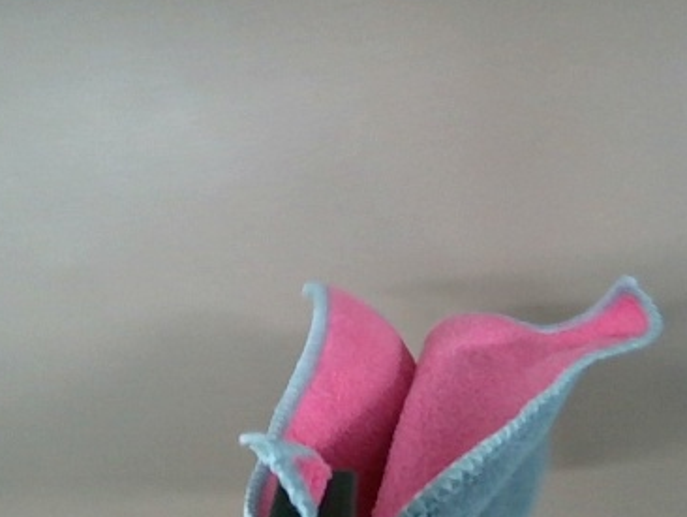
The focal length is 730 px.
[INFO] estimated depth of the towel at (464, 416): 191 mm
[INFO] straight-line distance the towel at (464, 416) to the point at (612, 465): 312 mm
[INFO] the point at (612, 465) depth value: 455 mm
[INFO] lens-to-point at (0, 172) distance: 478 mm
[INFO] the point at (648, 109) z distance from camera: 431 mm
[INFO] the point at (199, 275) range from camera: 471 mm
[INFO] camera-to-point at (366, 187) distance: 454 mm
